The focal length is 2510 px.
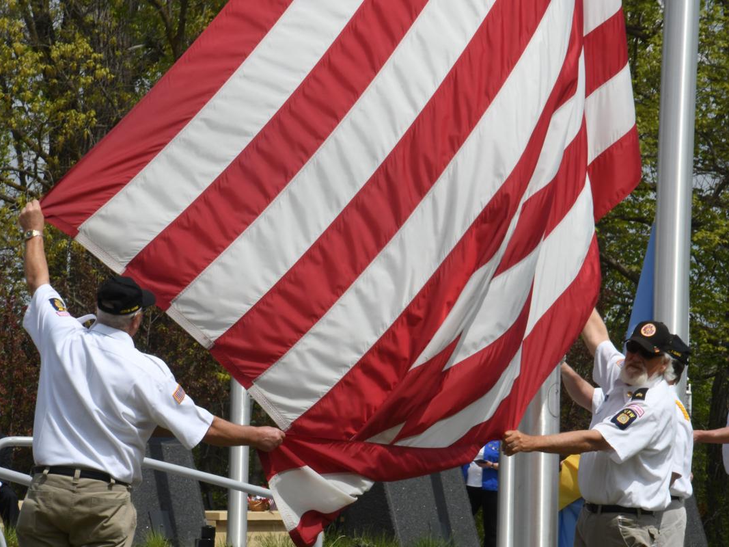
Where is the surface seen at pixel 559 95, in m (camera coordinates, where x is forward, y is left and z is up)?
(12.04, -0.94, 0.85)

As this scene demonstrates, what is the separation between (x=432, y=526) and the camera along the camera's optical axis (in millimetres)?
28095

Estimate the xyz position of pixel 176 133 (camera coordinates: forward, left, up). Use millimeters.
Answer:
(10655, 797, 592)

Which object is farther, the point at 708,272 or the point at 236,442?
the point at 708,272

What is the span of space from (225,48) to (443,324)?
1553 mm

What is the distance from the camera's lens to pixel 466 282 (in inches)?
442

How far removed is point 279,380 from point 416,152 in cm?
130

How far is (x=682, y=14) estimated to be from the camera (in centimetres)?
1632

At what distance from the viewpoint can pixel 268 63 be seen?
434 inches

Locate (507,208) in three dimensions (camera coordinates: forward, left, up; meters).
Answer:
(11.38, -0.65, 0.30)

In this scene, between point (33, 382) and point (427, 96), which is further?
point (33, 382)

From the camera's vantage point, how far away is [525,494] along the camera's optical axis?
1351 cm

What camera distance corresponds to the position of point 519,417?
38.6ft

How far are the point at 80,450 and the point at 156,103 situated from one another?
1.52 meters

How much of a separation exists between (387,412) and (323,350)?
1.32 ft

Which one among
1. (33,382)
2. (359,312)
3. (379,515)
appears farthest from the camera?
(33,382)

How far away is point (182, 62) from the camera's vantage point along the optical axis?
1094 centimetres

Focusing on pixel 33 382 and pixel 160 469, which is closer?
pixel 160 469

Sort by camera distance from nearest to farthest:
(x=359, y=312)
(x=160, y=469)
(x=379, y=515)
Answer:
(x=359, y=312) → (x=160, y=469) → (x=379, y=515)

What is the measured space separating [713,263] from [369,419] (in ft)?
130

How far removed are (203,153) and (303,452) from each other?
4.41 ft

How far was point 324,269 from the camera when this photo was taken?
10.9 m

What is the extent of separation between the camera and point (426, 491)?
28611mm
